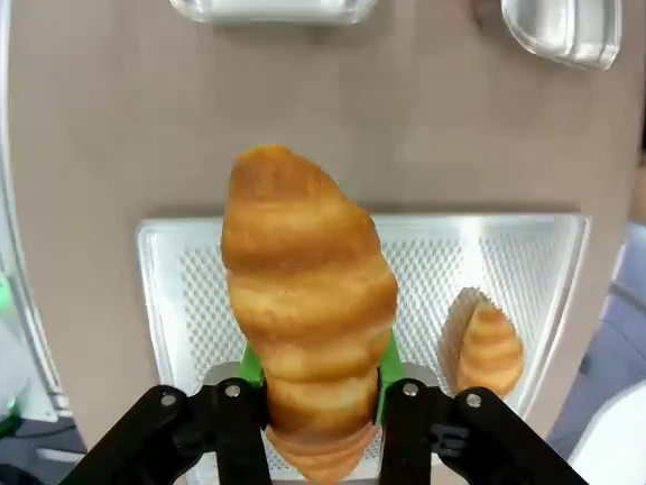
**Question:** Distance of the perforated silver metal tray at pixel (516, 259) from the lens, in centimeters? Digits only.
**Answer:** 35.1

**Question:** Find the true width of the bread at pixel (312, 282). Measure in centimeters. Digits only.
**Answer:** 4.3

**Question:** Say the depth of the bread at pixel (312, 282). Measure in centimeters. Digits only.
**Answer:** 9.9

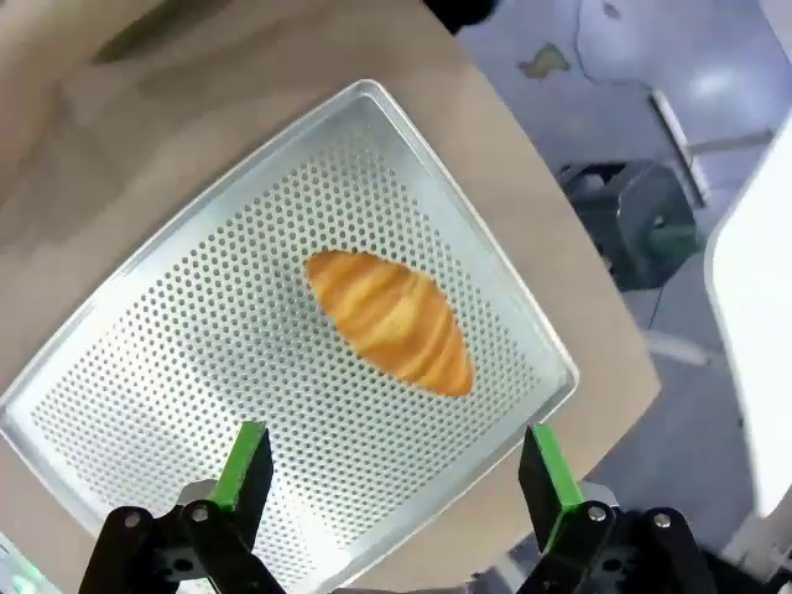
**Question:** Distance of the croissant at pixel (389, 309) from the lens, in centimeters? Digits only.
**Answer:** 27.8

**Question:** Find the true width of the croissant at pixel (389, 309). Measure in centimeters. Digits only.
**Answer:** 6.4

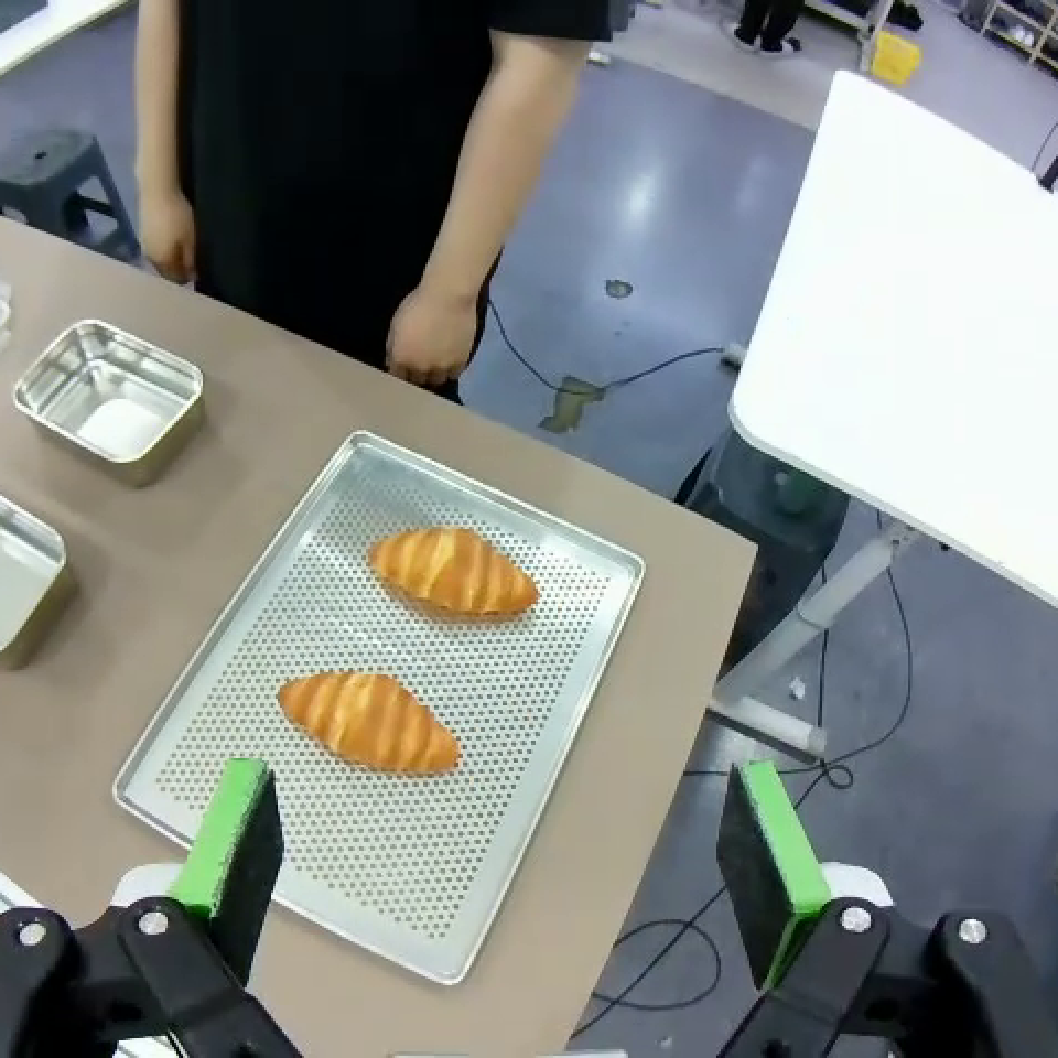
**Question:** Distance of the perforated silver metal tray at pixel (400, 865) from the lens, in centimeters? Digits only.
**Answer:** 57.4

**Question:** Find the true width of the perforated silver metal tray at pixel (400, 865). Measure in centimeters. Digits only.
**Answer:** 31.0

